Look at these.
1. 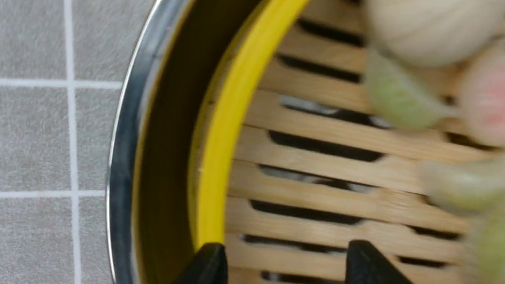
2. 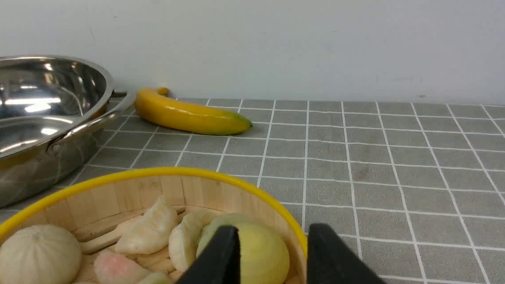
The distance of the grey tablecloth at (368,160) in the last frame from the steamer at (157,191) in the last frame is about 211 mm.
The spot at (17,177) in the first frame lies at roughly 172 mm from the camera.
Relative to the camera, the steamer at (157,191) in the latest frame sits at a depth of 326 mm.
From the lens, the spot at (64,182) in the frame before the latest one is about 176 mm away.
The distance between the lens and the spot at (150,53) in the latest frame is 534 mm.
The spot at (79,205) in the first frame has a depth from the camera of 178 mm.
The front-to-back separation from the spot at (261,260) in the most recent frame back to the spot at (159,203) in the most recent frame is 78 mm.
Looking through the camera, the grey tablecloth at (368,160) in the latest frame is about 408 mm away.
